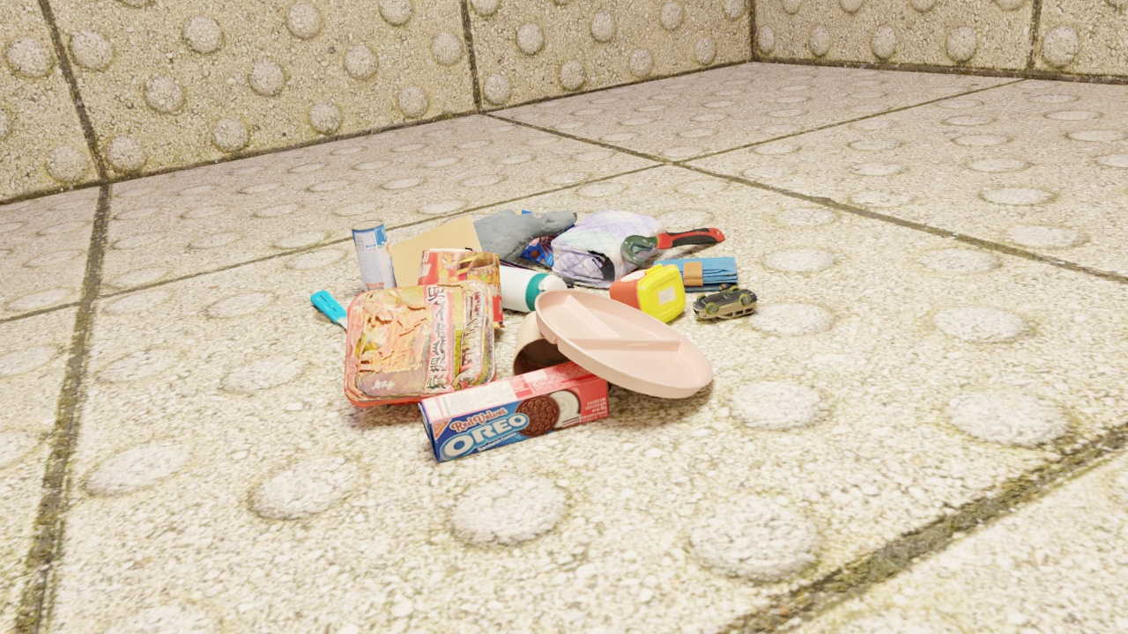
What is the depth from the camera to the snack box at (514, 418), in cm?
91.3
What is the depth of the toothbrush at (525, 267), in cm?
127.7
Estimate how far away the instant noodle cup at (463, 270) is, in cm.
115.1
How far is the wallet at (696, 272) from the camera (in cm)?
126.7
